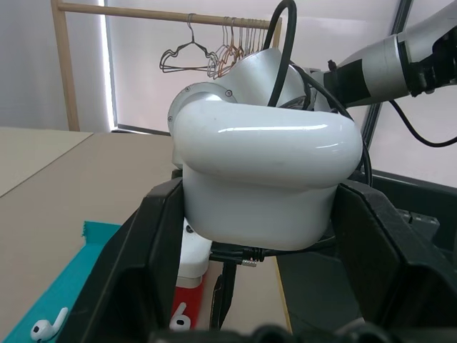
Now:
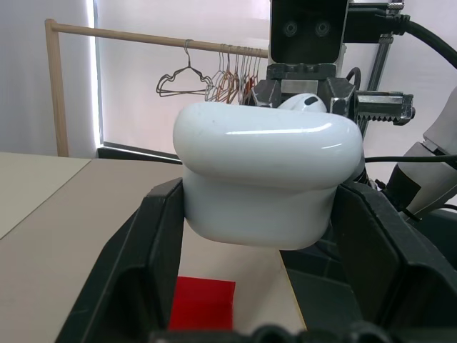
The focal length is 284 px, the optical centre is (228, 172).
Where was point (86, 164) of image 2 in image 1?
[87, 137]
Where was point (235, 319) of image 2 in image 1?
hidden
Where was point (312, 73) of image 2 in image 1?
moved
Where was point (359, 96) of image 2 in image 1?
moved
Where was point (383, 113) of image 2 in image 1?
moved
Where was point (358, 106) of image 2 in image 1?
moved
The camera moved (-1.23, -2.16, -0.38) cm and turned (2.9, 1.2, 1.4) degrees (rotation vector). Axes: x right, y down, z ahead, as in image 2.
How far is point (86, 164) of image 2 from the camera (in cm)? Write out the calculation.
In image 1: (87, 137)
Lens distortion: small
Corrected for the turn = (87, 137) rotated by (-2.9, -1.2, -1.4) degrees = (80, 155)
Shift in y = 155 − 164 = -9 px, too small to triangulate
Depth ≈ 66.0 cm
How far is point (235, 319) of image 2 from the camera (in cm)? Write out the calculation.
In image 1: hidden, so can't triangulate
Depth ≈ 28.8 cm
